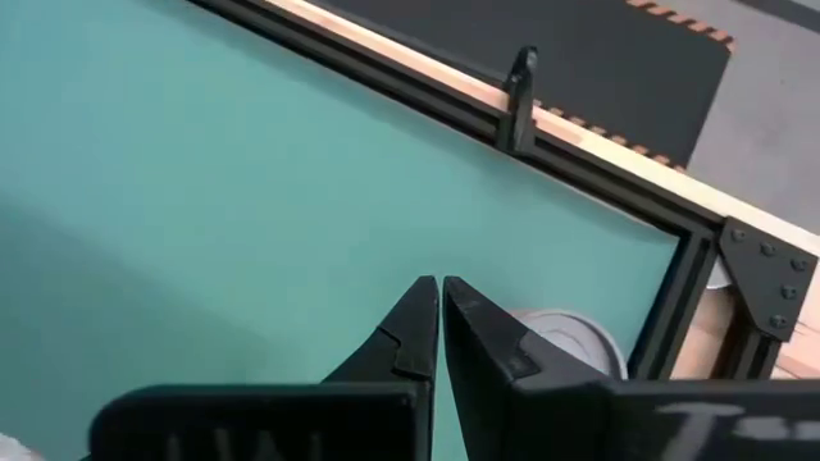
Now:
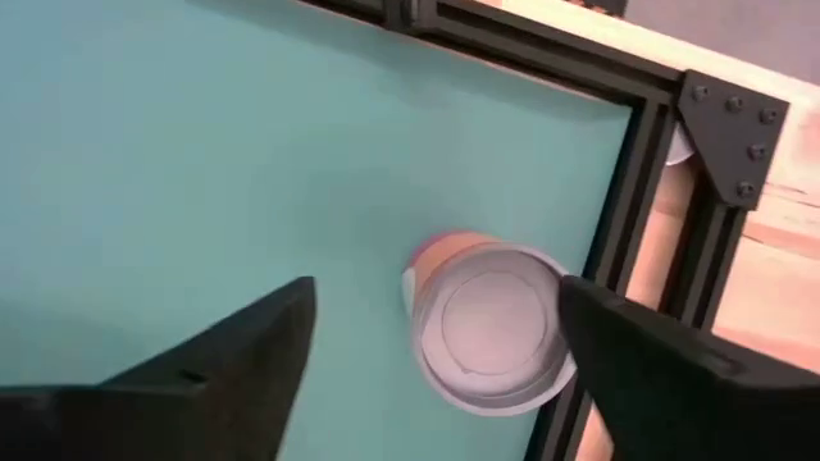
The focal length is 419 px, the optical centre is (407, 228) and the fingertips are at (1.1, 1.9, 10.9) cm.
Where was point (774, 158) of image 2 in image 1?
[805, 301]
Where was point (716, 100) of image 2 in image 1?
[753, 244]
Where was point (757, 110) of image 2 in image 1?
[789, 258]
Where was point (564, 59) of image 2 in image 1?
[628, 192]
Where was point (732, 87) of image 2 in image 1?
[768, 237]
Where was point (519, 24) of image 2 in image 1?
[594, 161]
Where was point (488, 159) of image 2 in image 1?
[557, 256]
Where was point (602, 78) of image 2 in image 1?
[657, 211]
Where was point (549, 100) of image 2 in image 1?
[611, 220]
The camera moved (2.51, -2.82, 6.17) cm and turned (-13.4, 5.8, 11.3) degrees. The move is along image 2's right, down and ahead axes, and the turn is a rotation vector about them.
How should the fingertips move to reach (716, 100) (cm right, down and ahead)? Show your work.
Same point in image 1: (753, 244)
Lens distortion: small
Corrected for the turn = (753, 244) rotated by (13.4, -5.8, -11.3) degrees = (685, 86)
Parallax in x = 685 - 716 = -31 px
Pixels from centre = 685 - 407 = 278 px
Depth = (focal length × move right - pixels from centre × move ahead) / parallax = (419 × 2.51 - 278 × 6.17) / (-31) = (1051.69 - 1715.26) / (-31) = -663.57 / (-31) = 21.4 cm
Right of the camera ≈ 16.0 cm
Down from the camera ≈ -6.6 cm
From the fingertips = (right, down, depth) - fingertips = (16.0, -6.6, 21.4) - (1.1, 1.9, 10.9) = (14.9, -8.5, 10.5) cm
Between the fingers? no
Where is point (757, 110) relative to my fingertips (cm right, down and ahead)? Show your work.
Same point in image 1: (789, 258)
Lens distortion: small
Corrected for the turn = (789, 258) rotated by (13.4, -5.8, -11.3) degrees = (717, 93)
Parallax in x = 717 - 757 = -40 px
Pixels from centre = 717 - 407 = 310 px
Depth = (focal length × move right - pixels from centre × move ahead) / parallax = (419 × 2.51 - 310 × 6.17) / (-40) = (1051.69 - 1912.7) / (-40) = -861.01 / (-40) = 21.5 cm
Right of the camera ≈ 18.3 cm
Down from the camera ≈ -6.1 cm
From the fingertips = (right, down, depth) - fingertips = (18.3, -6.1, 21.5) - (1.1, 1.9, 10.9) = (17.2, -8.0, 10.6) cm
Between the fingers? no
